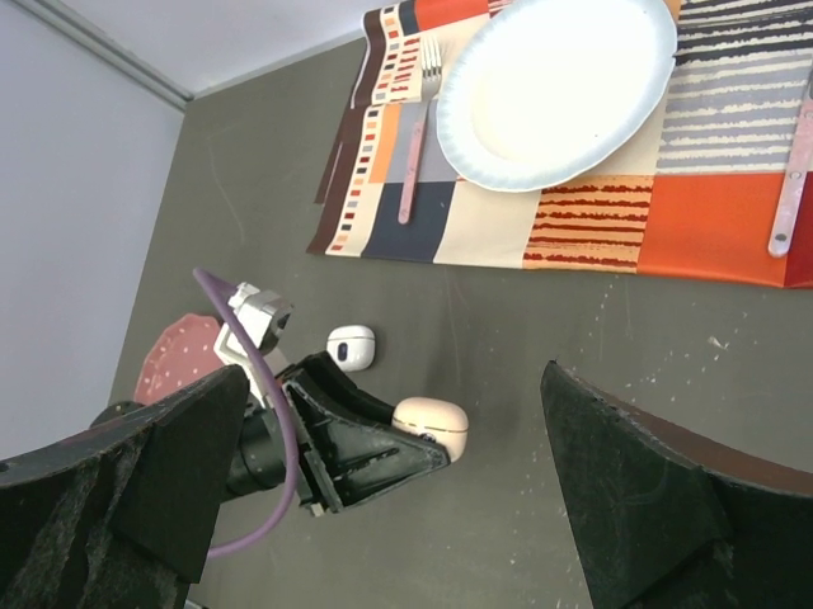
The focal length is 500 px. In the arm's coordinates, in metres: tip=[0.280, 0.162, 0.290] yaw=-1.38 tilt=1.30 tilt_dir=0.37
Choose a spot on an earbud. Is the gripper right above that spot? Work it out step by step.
Earbud: pixel (438, 421)
Where the gripper would land: (596, 451)
Offset right in the picture ≈ -0.082 m
Offset up in the picture ≈ 0.017 m
Picture right, in the arm's axes = (cos(yaw), sin(yaw)) = (cos(-1.38), sin(-1.38)) = (0.190, -0.982)
Picture up, in the arm's axes = (-sin(yaw), cos(yaw)) = (0.982, 0.190)
Move = offset right * picture right + offset up * picture up = -0.082 * (0.190, -0.982) + 0.017 * (0.982, 0.190) = (0.001, 0.084) m
Target = tip + move = (0.280, 0.162) + (0.001, 0.084) = (0.281, 0.246) m
Length of the move = sqrt(0.001^2 + 0.084^2) = 0.084 m
Lined up (within 0.02 m)? 0.084 >= 0.02, so no
